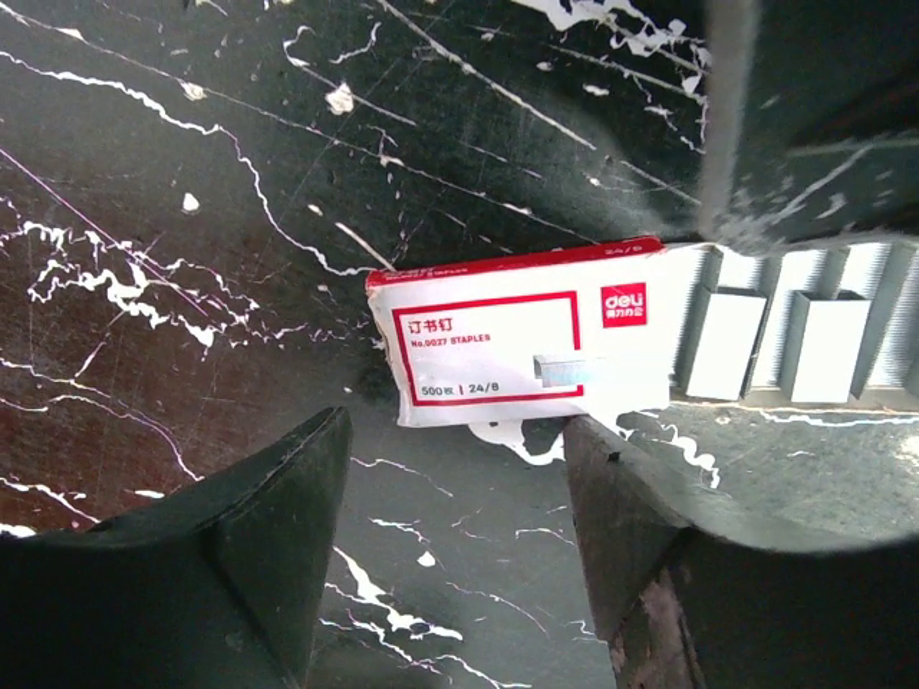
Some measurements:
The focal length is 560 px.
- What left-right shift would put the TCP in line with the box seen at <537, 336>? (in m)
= right: 0.020
